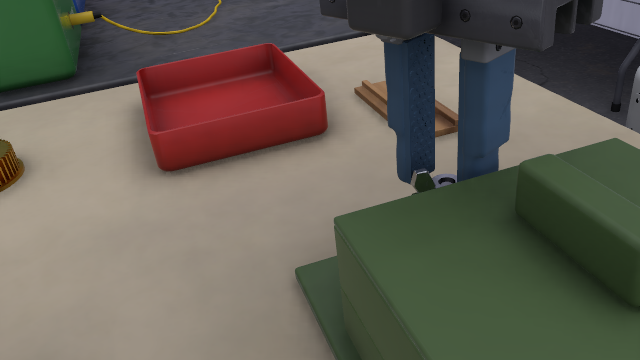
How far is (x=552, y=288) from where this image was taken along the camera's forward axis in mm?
181

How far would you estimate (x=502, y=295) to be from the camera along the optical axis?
0.18m

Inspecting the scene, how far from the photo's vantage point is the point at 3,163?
1.426 ft

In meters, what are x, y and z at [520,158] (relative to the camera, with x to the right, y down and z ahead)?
(0.141, -0.015, 0.394)

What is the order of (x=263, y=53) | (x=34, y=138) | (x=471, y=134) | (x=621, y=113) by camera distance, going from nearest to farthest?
(x=471, y=134), (x=34, y=138), (x=263, y=53), (x=621, y=113)

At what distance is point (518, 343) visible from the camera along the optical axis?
163 mm

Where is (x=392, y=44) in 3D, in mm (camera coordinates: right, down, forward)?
(33, -62, 255)

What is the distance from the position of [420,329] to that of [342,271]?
6.9 centimetres

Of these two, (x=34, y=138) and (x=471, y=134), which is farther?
(x=34, y=138)

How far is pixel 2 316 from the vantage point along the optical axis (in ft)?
1.00

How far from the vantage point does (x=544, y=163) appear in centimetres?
20.2

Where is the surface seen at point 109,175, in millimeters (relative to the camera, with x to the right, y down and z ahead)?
(-164, -4, 437)

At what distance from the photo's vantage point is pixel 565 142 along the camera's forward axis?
40.7 cm

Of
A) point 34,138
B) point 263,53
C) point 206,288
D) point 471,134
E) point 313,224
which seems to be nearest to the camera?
point 471,134

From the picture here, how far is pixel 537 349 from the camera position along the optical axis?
0.526 ft

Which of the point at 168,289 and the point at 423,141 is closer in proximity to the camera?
the point at 423,141

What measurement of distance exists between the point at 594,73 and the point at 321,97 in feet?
7.60

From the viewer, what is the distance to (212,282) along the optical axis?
0.31m

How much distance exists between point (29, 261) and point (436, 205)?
0.26 meters

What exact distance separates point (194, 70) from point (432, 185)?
0.36 metres

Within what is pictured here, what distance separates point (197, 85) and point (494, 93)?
1.307 ft

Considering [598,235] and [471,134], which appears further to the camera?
[471,134]

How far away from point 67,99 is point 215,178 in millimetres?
279
